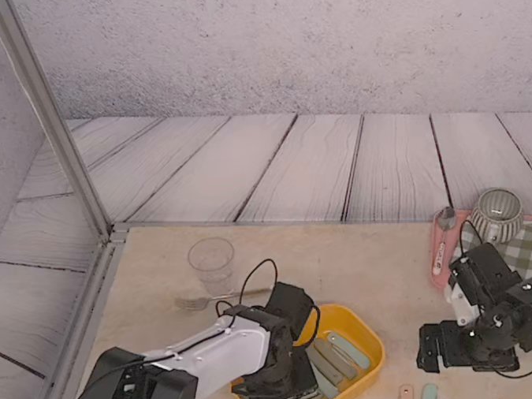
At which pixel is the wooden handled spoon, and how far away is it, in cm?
(199, 303), 110.2 cm
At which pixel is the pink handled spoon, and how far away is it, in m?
(446, 216), 1.231 m
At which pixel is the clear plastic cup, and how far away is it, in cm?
(214, 257), 112.5 cm
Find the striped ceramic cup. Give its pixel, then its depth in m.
(497, 213), 1.221 m
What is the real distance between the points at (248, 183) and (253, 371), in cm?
58.8
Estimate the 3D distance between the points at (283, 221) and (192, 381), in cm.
77.5
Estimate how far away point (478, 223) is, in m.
1.154
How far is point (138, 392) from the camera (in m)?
0.553
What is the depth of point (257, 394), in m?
0.870
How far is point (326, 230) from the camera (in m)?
1.236
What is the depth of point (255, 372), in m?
0.695
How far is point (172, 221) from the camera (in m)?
1.273
